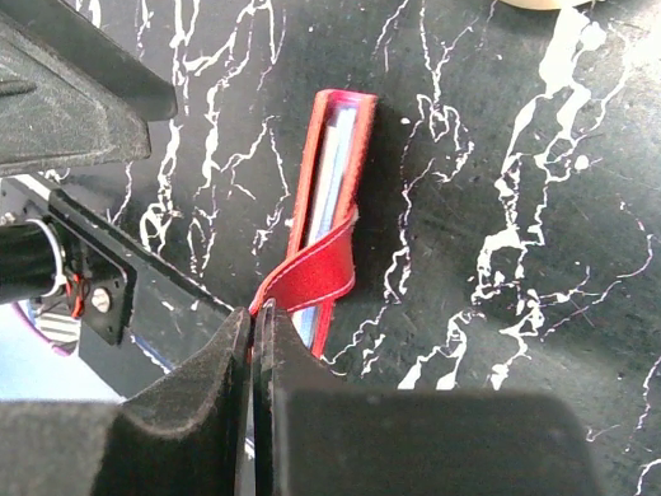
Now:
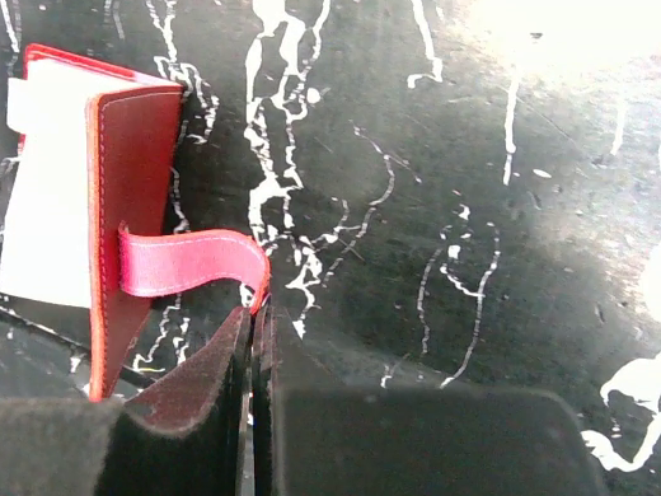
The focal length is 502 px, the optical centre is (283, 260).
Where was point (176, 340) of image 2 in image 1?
[365, 351]
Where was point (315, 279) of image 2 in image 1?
[534, 331]
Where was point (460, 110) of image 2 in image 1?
out of view
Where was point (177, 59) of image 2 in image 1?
[440, 100]
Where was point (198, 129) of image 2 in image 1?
[446, 168]
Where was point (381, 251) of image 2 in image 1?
[617, 322]
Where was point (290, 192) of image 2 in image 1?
[529, 246]
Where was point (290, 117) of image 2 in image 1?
[549, 178]
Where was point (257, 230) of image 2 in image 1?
[482, 273]
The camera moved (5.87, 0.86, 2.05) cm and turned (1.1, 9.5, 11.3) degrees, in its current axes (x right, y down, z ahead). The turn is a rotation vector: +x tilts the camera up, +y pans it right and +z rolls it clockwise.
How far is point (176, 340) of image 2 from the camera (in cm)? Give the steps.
In image 1: (365, 351)
Lens distortion: small
Without the rotation = (365, 351) rotated by (-1.1, -9.5, -11.3) degrees = (299, 350)
Parallax in x = 299 - 176 = 123 px
Pixels from centre = 299 - 283 = 16 px
Depth = (focal length * move right - pixels from centre * move ahead) / parallax = (502 * 5.87 - 16 * 2.05) / 123 = (2946.74 - 32.8) / 123 = 2913.94 / 123 = 23.7 cm
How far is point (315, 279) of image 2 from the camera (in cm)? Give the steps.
In image 1: (534, 331)
Lens distortion: small
Without the rotation = (534, 331) rotated by (-1.1, -9.5, -11.3) degrees = (447, 296)
Parallax in x = 447 - 315 = 132 px
Pixels from centre = 447 - 283 = 164 px
Depth = (focal length * move right - pixels from centre * move ahead) / parallax = (502 * 5.87 - 164 * 2.05) / 132 = (2946.74 - 336.2) / 132 = 2610.54 / 132 = 19.8 cm
